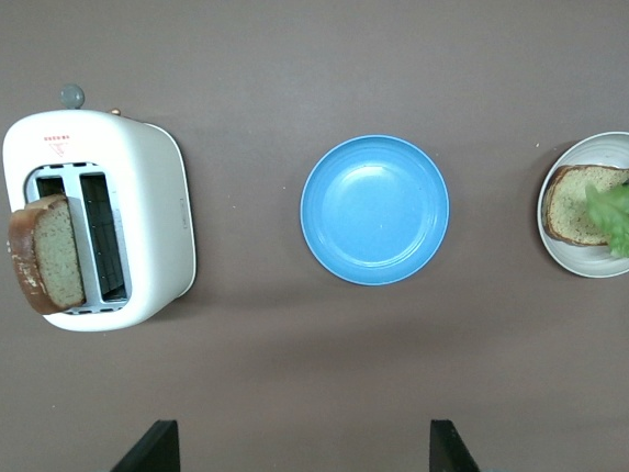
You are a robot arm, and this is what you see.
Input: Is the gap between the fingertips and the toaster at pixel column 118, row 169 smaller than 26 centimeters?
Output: no
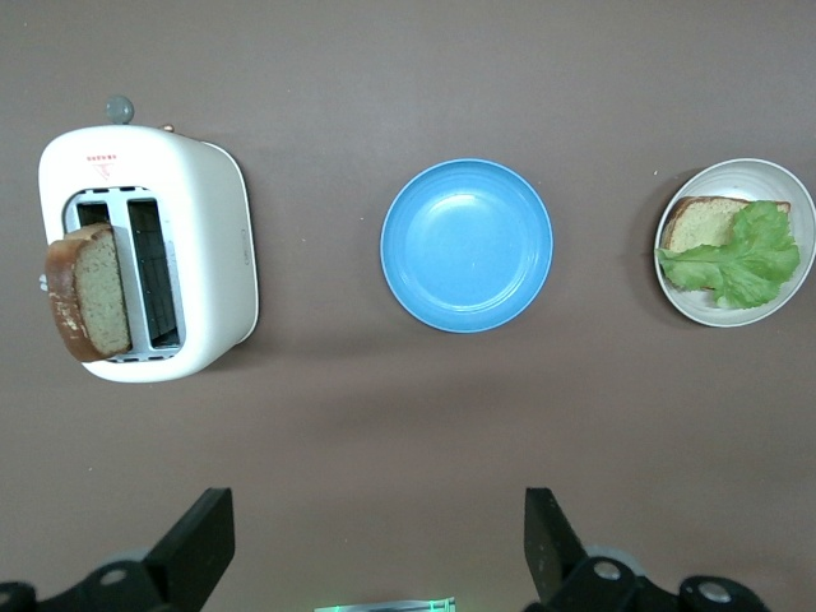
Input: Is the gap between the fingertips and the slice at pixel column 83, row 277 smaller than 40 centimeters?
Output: yes
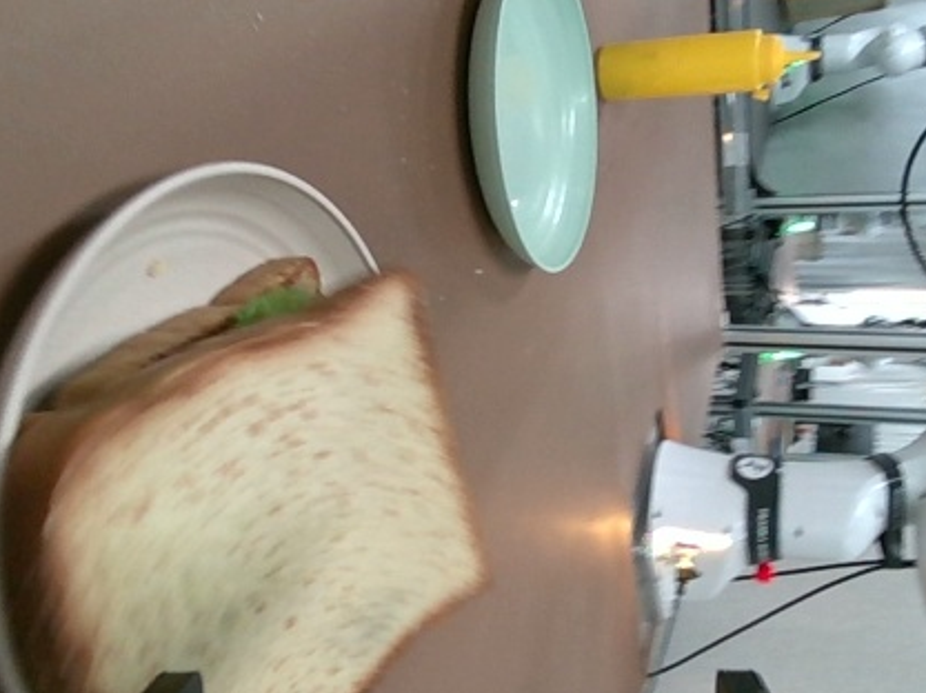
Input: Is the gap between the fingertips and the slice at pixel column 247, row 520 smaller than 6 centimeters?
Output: no
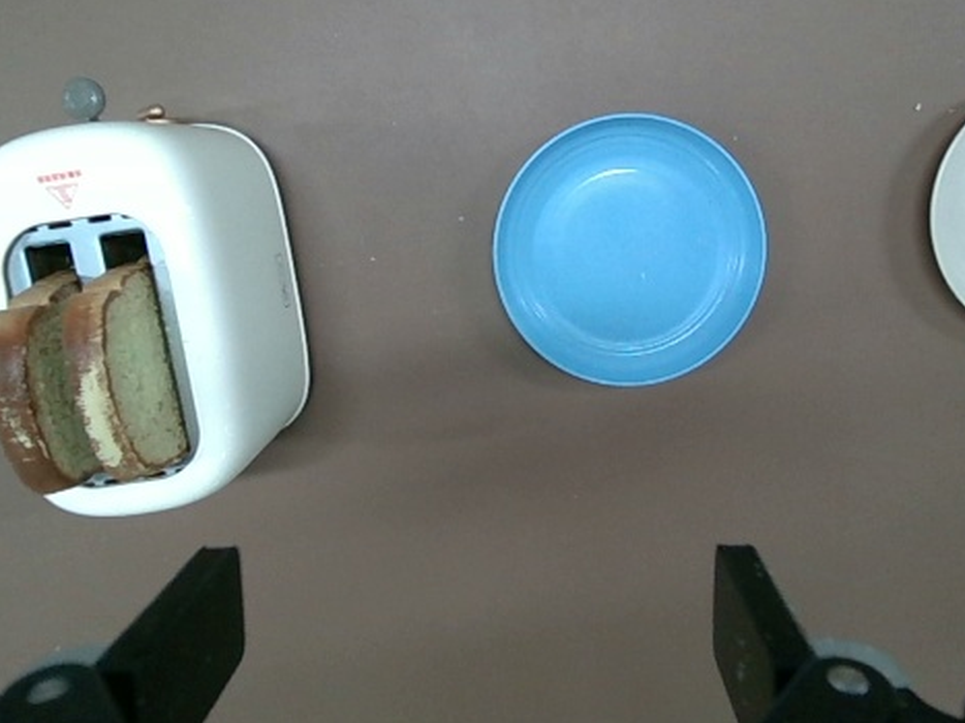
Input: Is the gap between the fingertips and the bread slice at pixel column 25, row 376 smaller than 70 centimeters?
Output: yes
